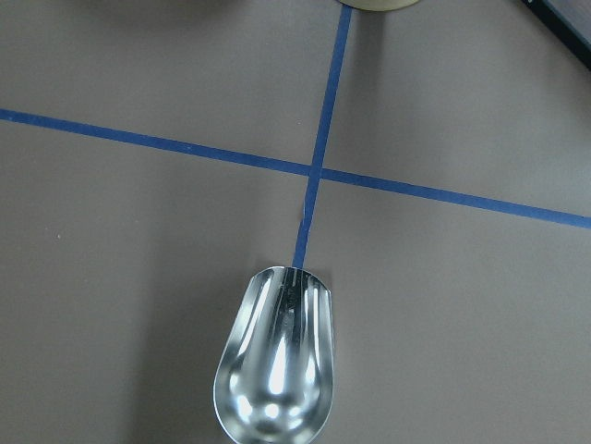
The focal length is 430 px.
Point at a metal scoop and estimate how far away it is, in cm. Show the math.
Pixel: (275, 370)
Edge pixels: (222, 355), (332, 355)
Size in pixels = 332 - 222 = 110 px
True size ≈ 9.4 cm
Distance from the camera = focal length · true size / size in pixels = 430 · 9.4 / 110 = 36.7 cm
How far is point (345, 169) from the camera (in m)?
0.392
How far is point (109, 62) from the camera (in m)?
0.396
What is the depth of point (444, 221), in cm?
38.9
